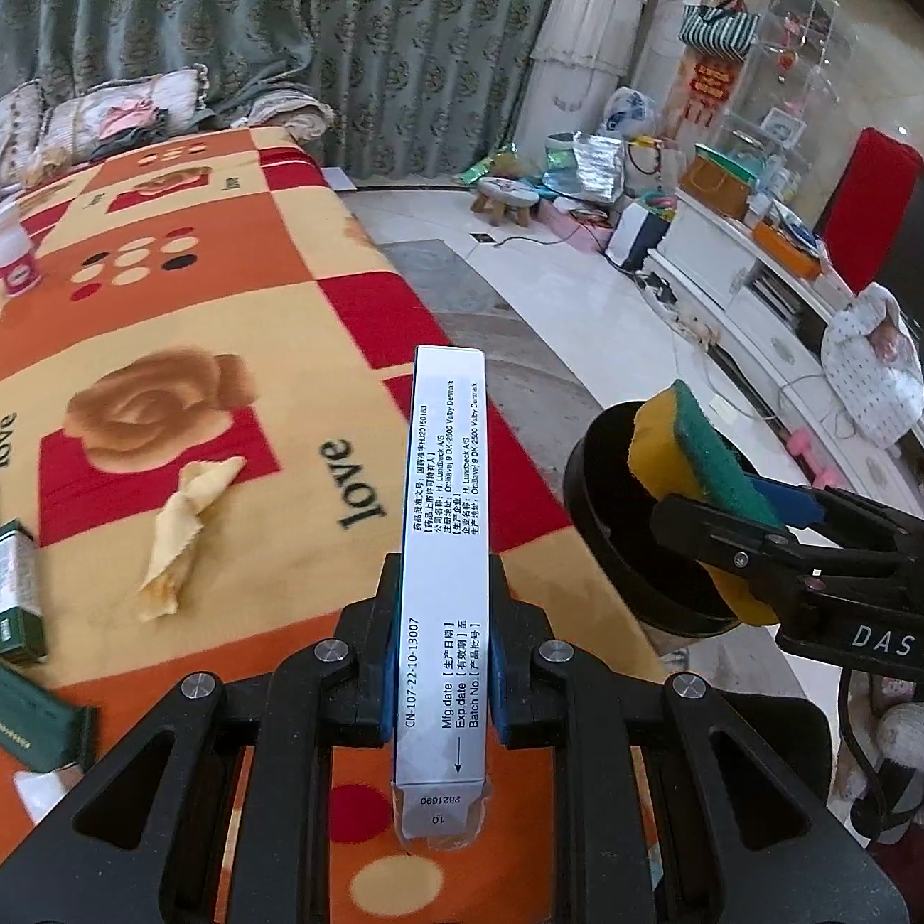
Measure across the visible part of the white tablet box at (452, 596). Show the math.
Real size ~ 1.8 cm
Edges: (401, 596), (488, 597)
Apparent size = sqrt((488 - 401)**2 + (597 - 596)**2) = 87 px
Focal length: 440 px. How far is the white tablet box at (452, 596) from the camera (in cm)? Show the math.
Depth = focal length * real size / apparent size = 440 * 1.8 / 87 = 9.1 cm
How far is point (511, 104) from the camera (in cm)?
172.4
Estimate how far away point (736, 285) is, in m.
1.230
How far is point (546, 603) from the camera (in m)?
0.209
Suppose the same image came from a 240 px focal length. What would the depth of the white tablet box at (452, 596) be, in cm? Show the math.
Depth = focal length * real size / apparent size = 240 * 1.8 / 87 = 5.0 cm
